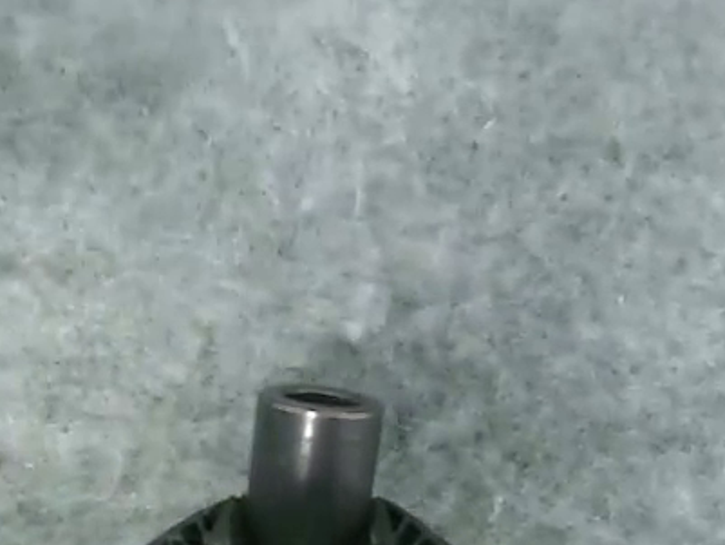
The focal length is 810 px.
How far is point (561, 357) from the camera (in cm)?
15.3
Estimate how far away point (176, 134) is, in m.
0.150
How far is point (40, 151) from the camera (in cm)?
14.8
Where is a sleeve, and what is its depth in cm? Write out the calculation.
Position in the image: (313, 475)
Edges: (247, 507), (367, 522)
Apparent size = sqrt((367 - 247)**2 + (522 - 507)**2) = 121 px
Real size ~ 1.9 cm
Distance = focal length * real size / apparent size = 810 * 1.9 / 121 = 12.7 cm
